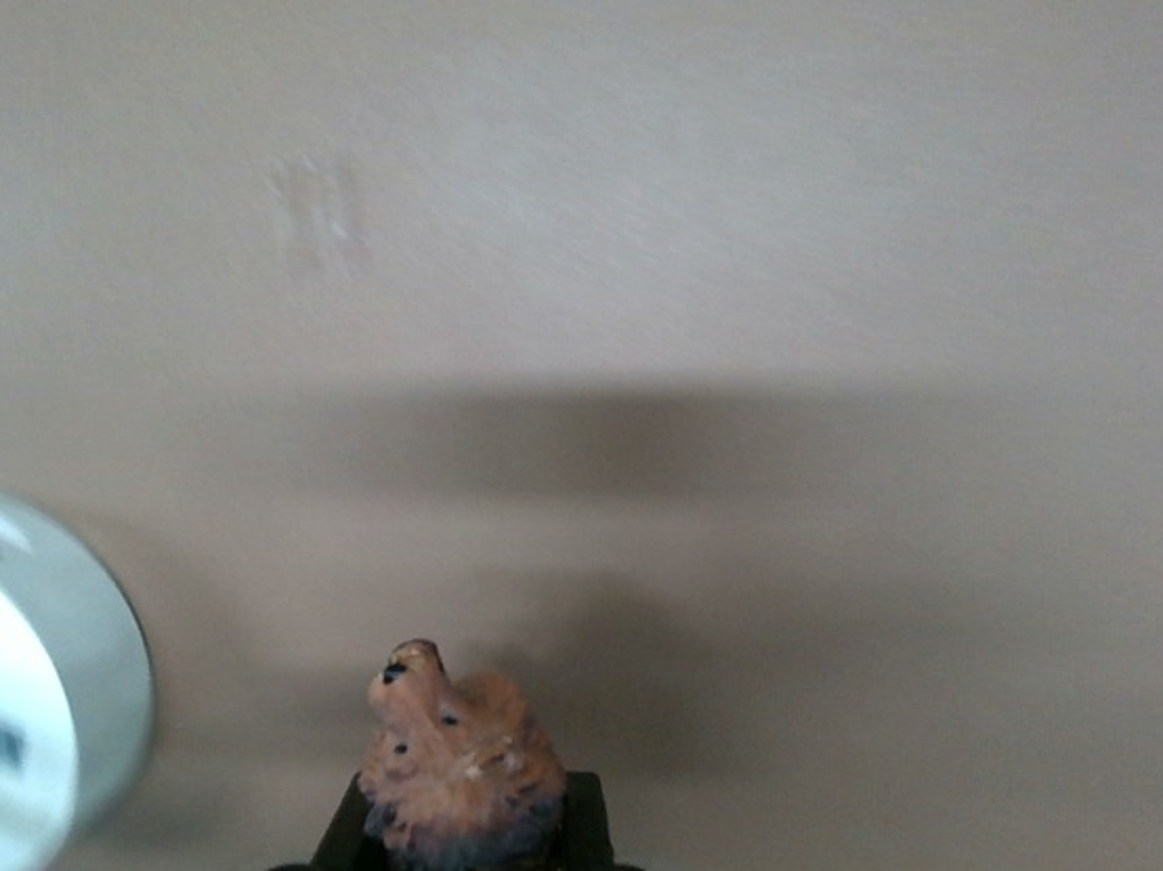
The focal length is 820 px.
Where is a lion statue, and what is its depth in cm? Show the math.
Pixel: (456, 788)
Edge pixels: (366, 822), (561, 822)
Apparent size = 561 - 366 = 195 px
Actual size ≈ 3.2 cm
Distance from the camera = focal length · actual size / apparent size = 820 · 3.2 / 195 = 13.5 cm
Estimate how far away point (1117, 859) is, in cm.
22.5
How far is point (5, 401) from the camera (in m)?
0.233
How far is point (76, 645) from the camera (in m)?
0.220
